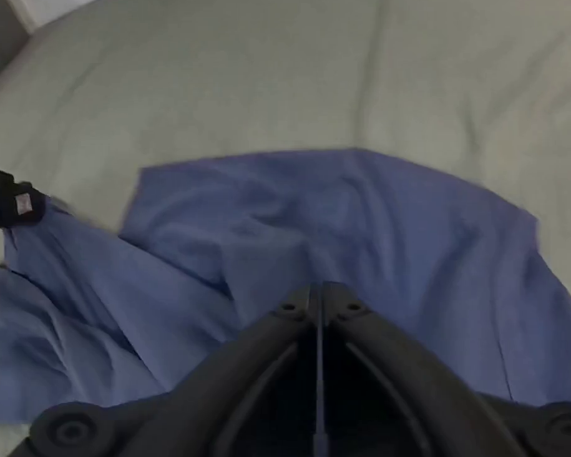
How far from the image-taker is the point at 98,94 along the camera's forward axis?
0.441 m

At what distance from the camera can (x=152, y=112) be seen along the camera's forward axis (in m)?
0.372

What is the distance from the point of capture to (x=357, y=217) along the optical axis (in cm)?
23.5

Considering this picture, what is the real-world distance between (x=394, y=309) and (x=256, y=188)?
134 mm

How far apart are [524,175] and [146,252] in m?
0.286

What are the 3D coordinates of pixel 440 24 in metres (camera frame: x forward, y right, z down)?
(0.325, 0.176, -0.223)

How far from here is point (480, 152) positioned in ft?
0.770

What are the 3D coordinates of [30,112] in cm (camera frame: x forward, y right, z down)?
(49.4, -44.8, -16.9)

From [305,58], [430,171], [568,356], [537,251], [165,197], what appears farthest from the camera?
[305,58]

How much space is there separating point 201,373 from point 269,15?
0.476 metres

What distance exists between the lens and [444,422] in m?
0.055

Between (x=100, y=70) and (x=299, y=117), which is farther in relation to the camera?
(x=100, y=70)

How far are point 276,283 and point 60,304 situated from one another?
0.615 ft

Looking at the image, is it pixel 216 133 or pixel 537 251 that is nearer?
pixel 537 251

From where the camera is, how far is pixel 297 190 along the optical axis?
0.257 m

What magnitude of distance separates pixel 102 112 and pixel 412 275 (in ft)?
1.354

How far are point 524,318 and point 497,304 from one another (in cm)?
1.9

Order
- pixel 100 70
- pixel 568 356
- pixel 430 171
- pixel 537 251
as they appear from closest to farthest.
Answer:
pixel 568 356 → pixel 537 251 → pixel 430 171 → pixel 100 70

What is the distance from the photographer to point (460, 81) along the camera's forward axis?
0.275 metres

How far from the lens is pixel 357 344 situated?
0.268 feet

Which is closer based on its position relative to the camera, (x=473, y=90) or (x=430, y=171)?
(x=430, y=171)

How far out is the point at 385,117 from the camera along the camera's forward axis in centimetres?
27.6

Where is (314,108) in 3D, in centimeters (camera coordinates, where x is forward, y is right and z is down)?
(30.4, 2.6, -10.7)
